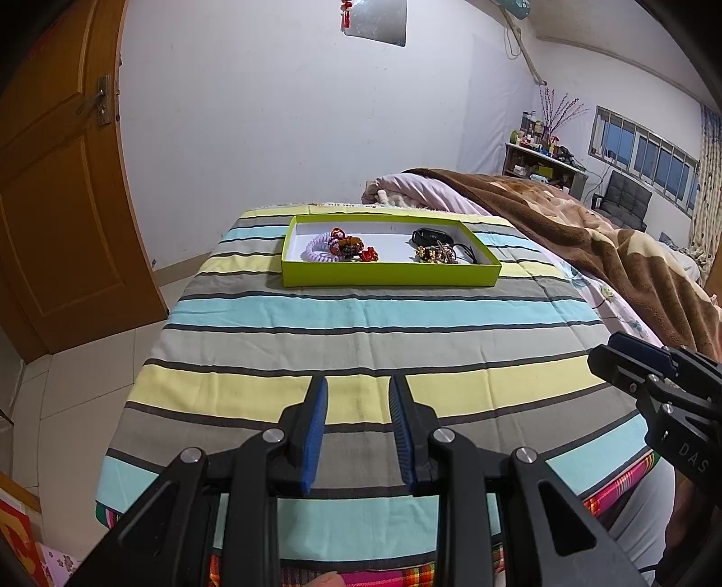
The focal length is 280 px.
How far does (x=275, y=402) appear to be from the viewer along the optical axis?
0.201m

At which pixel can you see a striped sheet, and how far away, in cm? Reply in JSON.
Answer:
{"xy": [362, 317], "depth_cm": 28.5}

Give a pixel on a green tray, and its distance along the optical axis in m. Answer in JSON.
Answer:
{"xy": [390, 275], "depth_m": 0.317}

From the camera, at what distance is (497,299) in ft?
1.060

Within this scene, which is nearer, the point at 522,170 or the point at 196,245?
the point at 196,245

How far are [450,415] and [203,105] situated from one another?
1361 mm

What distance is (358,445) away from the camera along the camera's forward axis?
179mm

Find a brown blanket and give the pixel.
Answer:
(587,253)

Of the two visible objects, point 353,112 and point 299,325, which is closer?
point 299,325

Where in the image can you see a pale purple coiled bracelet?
(316, 249)

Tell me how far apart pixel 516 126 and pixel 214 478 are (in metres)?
2.918

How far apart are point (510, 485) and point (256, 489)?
7.0 centimetres

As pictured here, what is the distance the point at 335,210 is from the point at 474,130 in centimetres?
187.3

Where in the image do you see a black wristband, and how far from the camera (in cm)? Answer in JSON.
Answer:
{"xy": [428, 235], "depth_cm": 42.5}

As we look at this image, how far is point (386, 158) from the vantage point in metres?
1.457

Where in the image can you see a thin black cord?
(466, 249)

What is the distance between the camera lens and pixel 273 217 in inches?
19.00

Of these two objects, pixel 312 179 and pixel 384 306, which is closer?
pixel 384 306

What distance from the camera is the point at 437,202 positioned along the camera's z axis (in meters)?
0.707

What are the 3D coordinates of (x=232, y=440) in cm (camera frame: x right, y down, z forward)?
(-9.0, 9.4, 17.1)

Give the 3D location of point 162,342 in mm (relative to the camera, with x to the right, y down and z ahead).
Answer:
(-201, 33, 235)

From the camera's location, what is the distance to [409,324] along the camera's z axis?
279mm

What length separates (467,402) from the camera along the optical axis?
209 millimetres
